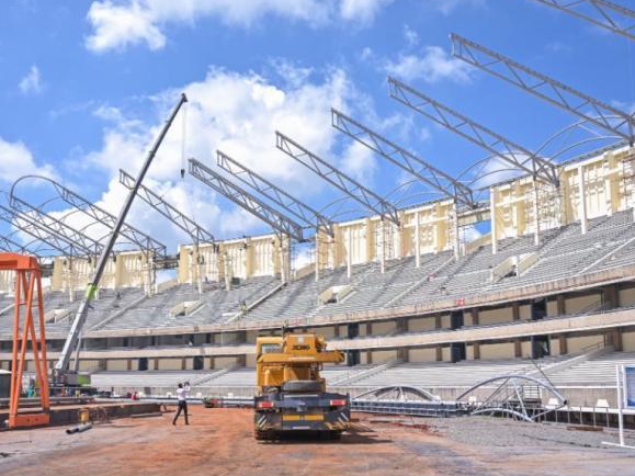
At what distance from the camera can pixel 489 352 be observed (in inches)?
1751

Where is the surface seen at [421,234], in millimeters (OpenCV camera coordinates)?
(8749, -320, 61597)

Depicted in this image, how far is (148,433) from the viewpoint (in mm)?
24691

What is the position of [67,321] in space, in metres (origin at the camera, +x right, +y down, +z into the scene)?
(-25.69, 8.62, 74.20)

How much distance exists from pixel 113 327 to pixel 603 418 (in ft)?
171

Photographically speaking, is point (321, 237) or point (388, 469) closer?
point (388, 469)

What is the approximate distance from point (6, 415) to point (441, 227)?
40.1 m

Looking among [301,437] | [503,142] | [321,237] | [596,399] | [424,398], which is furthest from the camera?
[321,237]

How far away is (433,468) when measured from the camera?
14230 millimetres

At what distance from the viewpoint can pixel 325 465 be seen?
14.9 metres

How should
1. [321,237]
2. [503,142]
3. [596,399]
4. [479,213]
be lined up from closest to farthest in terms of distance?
[596,399] → [503,142] → [479,213] → [321,237]

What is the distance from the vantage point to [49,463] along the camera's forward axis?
1573cm

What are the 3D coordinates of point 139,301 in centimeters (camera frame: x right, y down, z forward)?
(-1880, 668, 7666)

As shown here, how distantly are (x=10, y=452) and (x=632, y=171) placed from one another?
131 ft

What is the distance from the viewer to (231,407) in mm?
47931

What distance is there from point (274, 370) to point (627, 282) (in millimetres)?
20170

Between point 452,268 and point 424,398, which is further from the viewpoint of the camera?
point 452,268

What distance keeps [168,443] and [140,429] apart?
6.91 metres

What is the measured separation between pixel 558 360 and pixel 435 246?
78.8 ft

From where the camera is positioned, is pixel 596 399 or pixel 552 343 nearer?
pixel 596 399

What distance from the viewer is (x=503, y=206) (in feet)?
179

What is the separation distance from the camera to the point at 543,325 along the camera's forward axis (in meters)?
37.7

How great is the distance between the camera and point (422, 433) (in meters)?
23.6
